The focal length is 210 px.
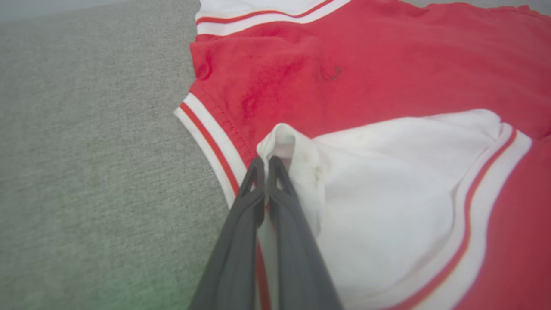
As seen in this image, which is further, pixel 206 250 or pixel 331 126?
pixel 331 126

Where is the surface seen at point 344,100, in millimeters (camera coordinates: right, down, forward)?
(45, -31, 136)

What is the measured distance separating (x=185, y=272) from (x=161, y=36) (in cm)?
16.7

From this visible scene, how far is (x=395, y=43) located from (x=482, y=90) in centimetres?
7.5

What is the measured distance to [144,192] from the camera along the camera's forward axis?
9.7 centimetres

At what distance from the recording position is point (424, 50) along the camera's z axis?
6.73 inches

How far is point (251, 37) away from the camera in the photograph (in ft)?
0.486

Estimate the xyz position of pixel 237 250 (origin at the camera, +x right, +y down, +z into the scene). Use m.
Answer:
(-0.011, 0.030, 0.061)

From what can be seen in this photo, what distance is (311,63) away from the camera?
0.141 m

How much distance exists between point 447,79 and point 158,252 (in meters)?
0.218

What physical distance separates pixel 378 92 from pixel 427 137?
4.4 centimetres

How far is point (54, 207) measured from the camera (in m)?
0.090

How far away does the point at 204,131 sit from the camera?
0.374 feet

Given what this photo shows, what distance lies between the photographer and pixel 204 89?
0.126m

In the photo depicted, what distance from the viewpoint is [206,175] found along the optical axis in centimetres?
10.4

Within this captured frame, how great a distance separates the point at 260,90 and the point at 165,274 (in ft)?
0.340

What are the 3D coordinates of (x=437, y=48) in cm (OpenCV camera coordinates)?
(13.8, -8.5, 17.3)

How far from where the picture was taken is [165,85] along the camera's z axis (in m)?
0.132

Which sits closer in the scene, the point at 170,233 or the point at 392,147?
the point at 170,233

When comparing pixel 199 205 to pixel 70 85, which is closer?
pixel 199 205

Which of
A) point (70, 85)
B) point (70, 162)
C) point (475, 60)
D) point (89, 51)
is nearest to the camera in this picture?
point (70, 162)

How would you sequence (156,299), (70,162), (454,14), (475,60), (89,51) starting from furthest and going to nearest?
(454,14) → (475,60) → (89,51) → (70,162) → (156,299)

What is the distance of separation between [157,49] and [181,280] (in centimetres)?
15.3
